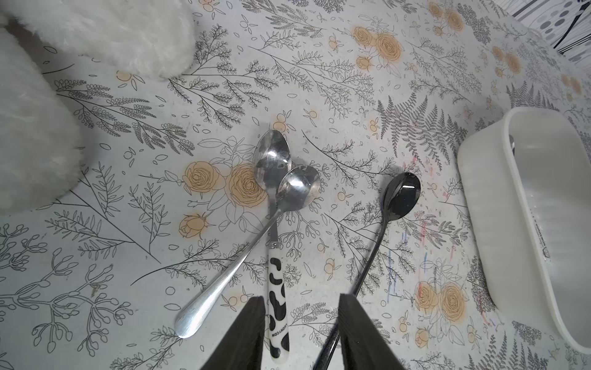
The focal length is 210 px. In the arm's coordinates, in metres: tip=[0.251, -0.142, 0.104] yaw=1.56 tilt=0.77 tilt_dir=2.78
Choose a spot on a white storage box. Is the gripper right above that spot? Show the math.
White storage box: at (509, 185)
Spot straight below the gripper: (266, 275)
Offset right in the picture ≈ 0.246 m
Offset up in the picture ≈ 0.081 m
Picture right, in the arm's axes = (cos(yaw), sin(yaw)) = (cos(1.56), sin(1.56)) = (0.011, 1.000)
Picture up, in the arm's axes = (-sin(yaw), cos(yaw)) = (-1.000, 0.011)
Move = offset right · picture right + offset up · picture up = 0.246 · (0.011, 1.000) + 0.081 · (-1.000, 0.011) = (-0.078, 0.247) m
Goal = tip + move = (0.251, -0.142) + (-0.078, 0.247) = (0.173, 0.105) m
Distance to move = √((-0.078)² + 0.247²) = 0.259 m
Lined up (within 0.02 m)? 0.259 ≥ 0.02, so no
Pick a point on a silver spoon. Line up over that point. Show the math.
Silver spoon: at (298, 190)
Spot straight below the gripper: (266, 275)
Offset right in the picture ≈ 0.022 m
Offset up in the picture ≈ 0.066 m
Picture right, in the arm's axes = (cos(yaw), sin(yaw)) = (cos(1.56), sin(1.56)) = (0.011, 1.000)
Picture up, in the arm's axes = (-sin(yaw), cos(yaw)) = (-1.000, 0.011)
Move = offset right · picture right + offset up · picture up = 0.022 · (0.011, 1.000) + 0.066 · (-1.000, 0.011) = (-0.066, 0.023) m
Goal = tip + move = (0.251, -0.142) + (-0.066, 0.023) = (0.185, -0.119) m
Distance to move = √((-0.066)² + 0.023²) = 0.070 m
Lined up before the move (within 0.02 m)? 0.070 ≥ 0.02, so no
